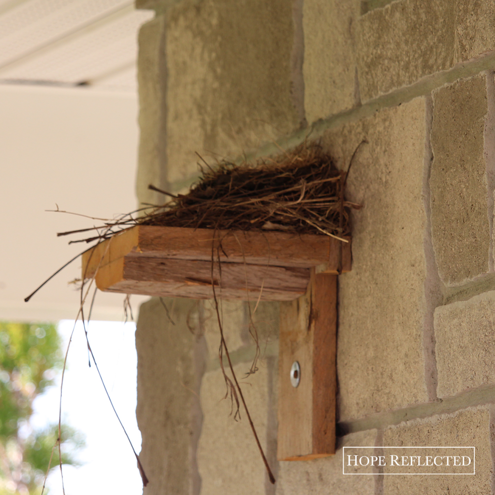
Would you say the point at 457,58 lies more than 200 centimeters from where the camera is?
no

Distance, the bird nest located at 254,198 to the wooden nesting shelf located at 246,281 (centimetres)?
roughly 7.7 centimeters

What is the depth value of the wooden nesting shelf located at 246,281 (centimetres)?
It's 112.8 centimeters away.

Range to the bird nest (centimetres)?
About 112.8 centimeters from the camera.

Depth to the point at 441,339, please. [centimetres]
Estimated at 104.4 centimeters.

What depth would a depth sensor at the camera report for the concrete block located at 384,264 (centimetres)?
It's about 111.8 centimeters away.

